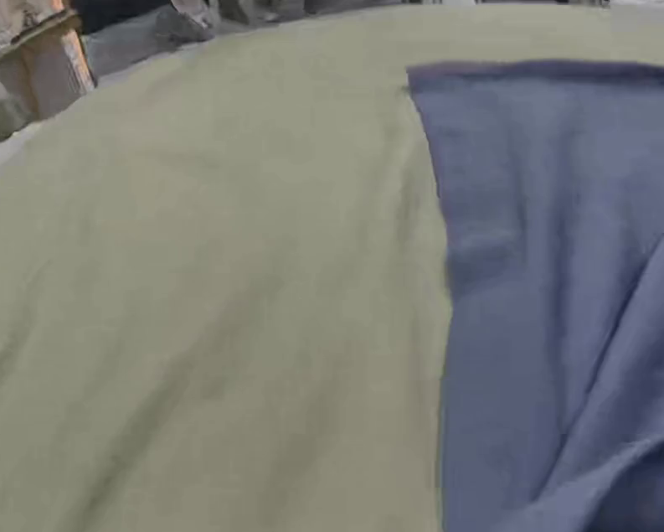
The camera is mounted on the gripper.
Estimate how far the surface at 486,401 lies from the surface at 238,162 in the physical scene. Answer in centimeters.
27.2 cm
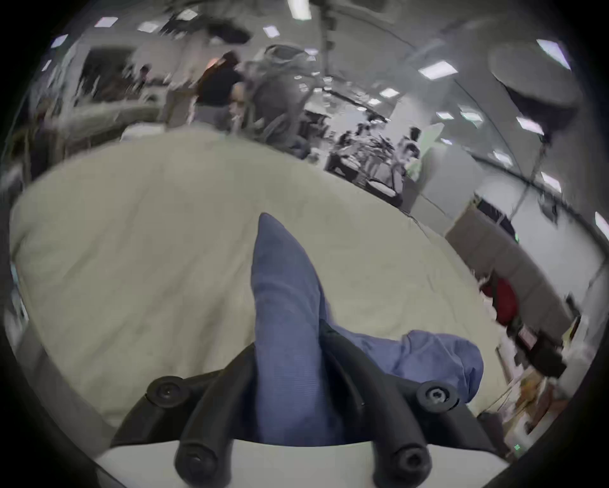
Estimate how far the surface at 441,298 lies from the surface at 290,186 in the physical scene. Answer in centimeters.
58.8 cm
